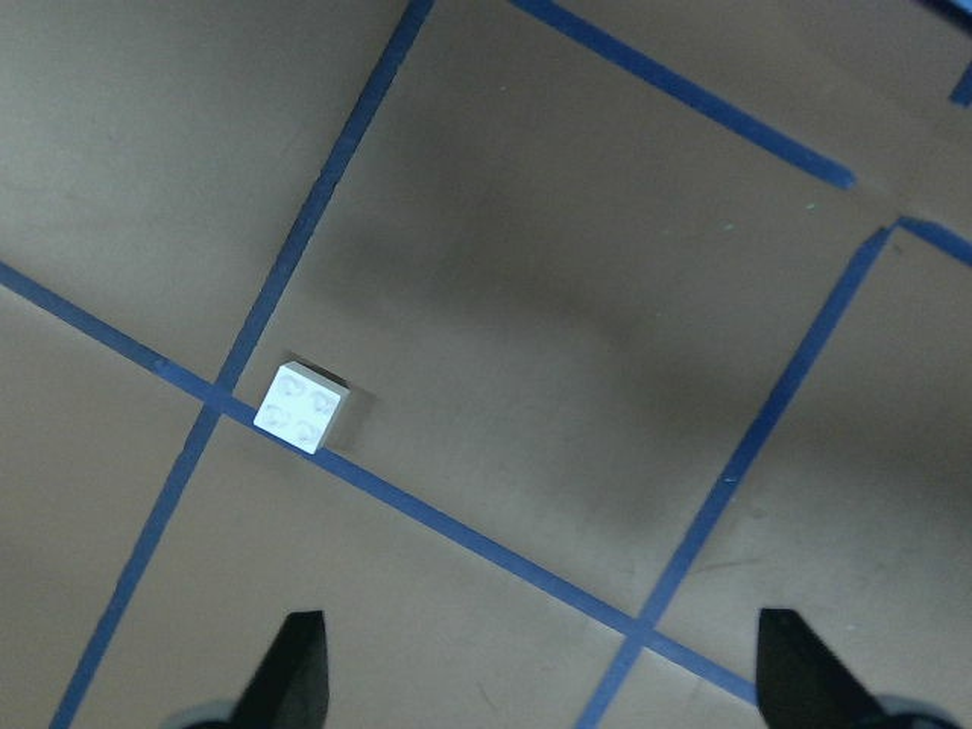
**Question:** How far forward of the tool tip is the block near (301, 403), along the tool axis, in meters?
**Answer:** 0.180 m

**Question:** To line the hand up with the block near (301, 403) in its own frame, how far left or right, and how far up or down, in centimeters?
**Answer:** Left 10.3 cm, up 2.1 cm

